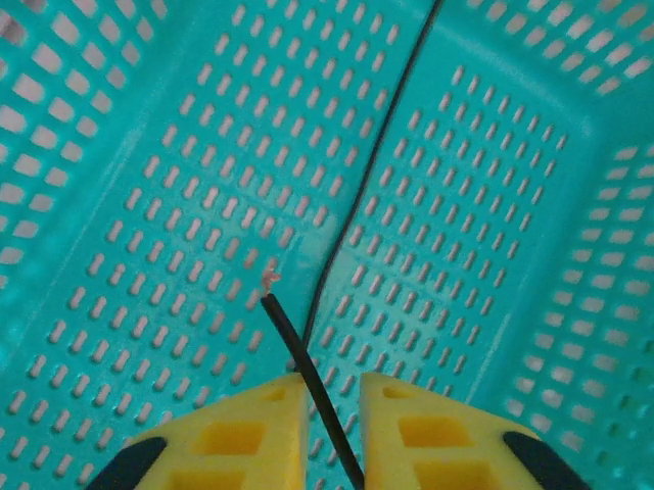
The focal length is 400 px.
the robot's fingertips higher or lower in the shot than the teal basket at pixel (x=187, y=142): lower
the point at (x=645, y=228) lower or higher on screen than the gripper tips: higher
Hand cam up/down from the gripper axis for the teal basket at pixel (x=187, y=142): up
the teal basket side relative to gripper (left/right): left
